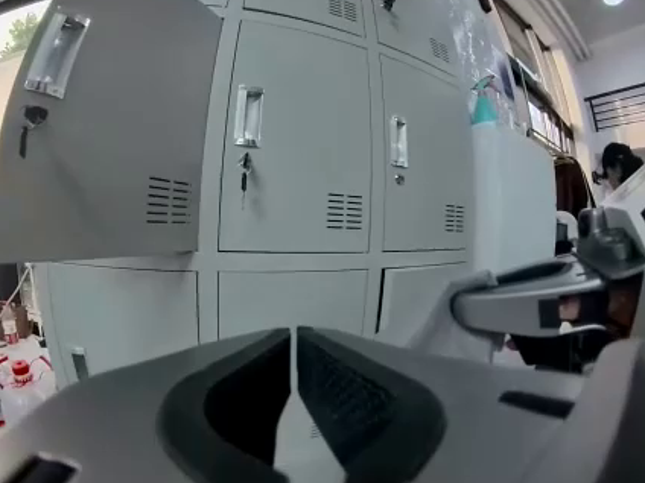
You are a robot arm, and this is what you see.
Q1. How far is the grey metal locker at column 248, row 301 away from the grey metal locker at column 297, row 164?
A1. approximately 9.2 inches

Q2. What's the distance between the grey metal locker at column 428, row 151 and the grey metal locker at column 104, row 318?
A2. approximately 27.0 inches

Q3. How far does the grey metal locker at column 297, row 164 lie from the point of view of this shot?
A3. approximately 14.6 inches

